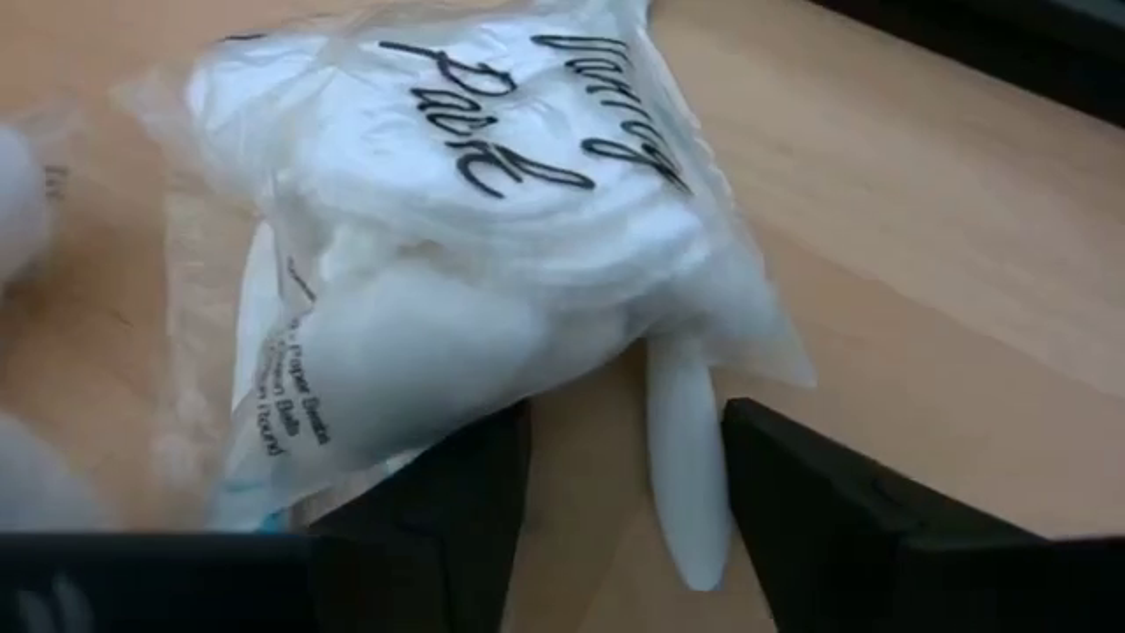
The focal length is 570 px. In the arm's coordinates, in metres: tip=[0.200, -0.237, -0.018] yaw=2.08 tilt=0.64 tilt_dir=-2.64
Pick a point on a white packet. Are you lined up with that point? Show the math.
White packet: at (396, 106)
Spot straight below the gripper: (620, 417)
Error right in the image ≈ -0.042 m
Error up in the image ≈ 0.053 m
Image right, in the arm's axes = (cos(yaw), sin(yaw)) = (cos(2.08), sin(2.08)) = (-0.487, 0.873)
Image up, in the arm's axes = (-sin(yaw), cos(yaw)) = (-0.873, -0.487)
Move = error right × image right + error up × image up = -0.042 × (-0.487, 0.873) + 0.053 × (-0.873, -0.487) = (-0.026, -0.062) m
New position = tip + move = (0.200, -0.237) + (-0.026, -0.062) = (0.174, -0.299) m
Length of the move = √((-0.026)² + (-0.062)²) = 0.067 m
Lined up (within 0.02 m)? 0.067 ≥ 0.02, so no
